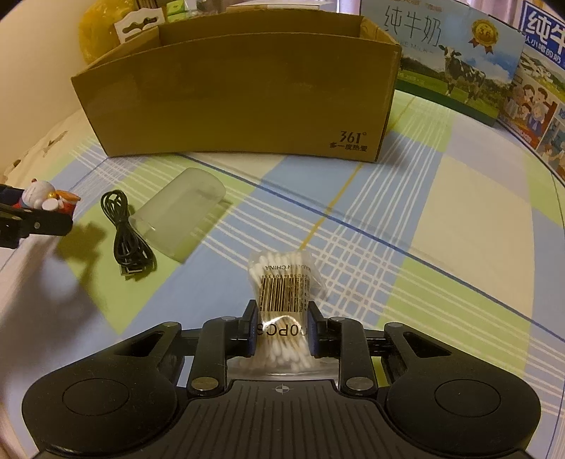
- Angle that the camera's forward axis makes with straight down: 37 deg
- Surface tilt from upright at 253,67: 1 deg
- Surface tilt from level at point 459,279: 0 deg
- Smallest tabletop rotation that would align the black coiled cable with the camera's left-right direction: 53 deg
